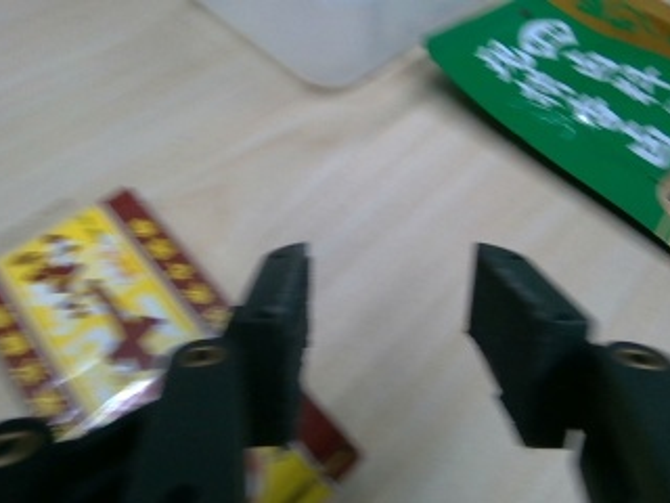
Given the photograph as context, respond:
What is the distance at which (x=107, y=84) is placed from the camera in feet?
0.726

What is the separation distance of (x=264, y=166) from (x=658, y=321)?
16.6cm

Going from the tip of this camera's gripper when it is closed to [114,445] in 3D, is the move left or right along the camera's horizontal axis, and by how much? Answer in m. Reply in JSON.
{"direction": "left", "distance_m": 0.044}

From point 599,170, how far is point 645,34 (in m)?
0.114

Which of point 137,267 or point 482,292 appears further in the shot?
point 137,267

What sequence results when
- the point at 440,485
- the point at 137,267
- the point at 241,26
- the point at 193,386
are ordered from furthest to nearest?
the point at 241,26 → the point at 137,267 → the point at 440,485 → the point at 193,386

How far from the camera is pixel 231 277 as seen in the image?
17.0 centimetres

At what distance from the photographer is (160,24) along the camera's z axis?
24.6 cm

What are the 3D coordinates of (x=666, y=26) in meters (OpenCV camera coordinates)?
(0.186, -0.127, 0.246)

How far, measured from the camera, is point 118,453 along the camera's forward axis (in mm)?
63

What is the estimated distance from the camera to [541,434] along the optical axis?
0.246ft

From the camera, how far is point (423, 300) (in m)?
0.167

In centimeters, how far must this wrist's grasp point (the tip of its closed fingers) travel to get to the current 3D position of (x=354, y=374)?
5.2

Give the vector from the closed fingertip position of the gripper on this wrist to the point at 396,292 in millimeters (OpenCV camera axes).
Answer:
(9, 8, 55)

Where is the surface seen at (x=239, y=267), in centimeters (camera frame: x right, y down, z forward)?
(-3.6, 0.6, 17.2)

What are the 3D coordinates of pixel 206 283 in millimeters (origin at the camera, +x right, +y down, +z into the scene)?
(-47, 12, 168)

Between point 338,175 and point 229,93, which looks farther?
point 229,93

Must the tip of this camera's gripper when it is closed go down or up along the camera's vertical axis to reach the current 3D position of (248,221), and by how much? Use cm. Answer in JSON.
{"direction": "up", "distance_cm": 2.0}

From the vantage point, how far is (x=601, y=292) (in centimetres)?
16.9

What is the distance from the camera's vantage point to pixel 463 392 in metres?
0.150

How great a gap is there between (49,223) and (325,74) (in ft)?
0.455

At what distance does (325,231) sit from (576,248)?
0.102 meters

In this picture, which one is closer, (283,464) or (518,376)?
(518,376)

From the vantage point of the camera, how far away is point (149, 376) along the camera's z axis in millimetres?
151

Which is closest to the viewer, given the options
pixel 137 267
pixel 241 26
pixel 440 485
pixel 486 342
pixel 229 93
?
pixel 486 342

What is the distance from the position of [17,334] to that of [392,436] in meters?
0.130

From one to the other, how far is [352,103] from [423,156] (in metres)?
0.045
